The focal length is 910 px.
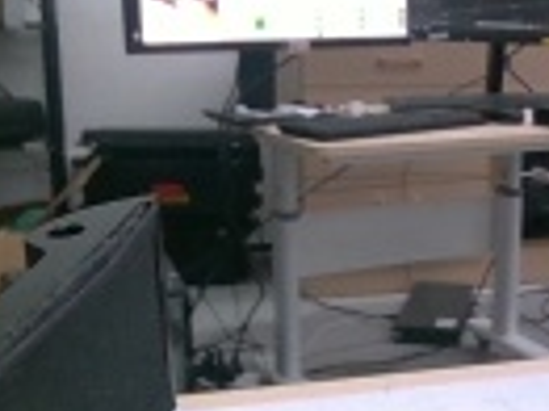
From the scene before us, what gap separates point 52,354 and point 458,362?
7.363ft

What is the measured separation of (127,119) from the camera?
319.6cm

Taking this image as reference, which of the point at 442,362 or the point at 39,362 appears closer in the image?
the point at 39,362

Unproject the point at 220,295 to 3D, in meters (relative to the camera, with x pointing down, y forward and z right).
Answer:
(0.285, 2.950, -0.160)

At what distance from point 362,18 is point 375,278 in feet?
3.775

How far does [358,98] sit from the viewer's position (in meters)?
2.656

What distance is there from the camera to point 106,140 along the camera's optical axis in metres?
2.889

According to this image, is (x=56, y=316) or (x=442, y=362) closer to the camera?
(x=56, y=316)

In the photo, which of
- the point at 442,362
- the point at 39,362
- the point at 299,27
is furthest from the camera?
the point at 442,362

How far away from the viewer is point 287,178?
1920mm

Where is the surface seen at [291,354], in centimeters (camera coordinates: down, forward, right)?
(32.7, 202.4, 4.3)

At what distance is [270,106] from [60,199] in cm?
91.1

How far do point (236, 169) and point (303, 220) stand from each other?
2.825 feet

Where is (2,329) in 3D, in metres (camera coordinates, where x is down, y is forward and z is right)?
(0.009, 0.074, -0.020)

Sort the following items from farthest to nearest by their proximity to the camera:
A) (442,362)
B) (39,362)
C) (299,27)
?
(442,362), (299,27), (39,362)

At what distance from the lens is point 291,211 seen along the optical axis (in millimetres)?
1926

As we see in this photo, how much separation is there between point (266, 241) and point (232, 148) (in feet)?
1.010

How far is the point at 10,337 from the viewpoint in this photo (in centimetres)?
7.3

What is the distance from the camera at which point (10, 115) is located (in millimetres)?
2926

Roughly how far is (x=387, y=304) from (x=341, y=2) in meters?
1.173

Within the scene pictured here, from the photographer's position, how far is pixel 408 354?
234.3 centimetres

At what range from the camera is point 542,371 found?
547mm
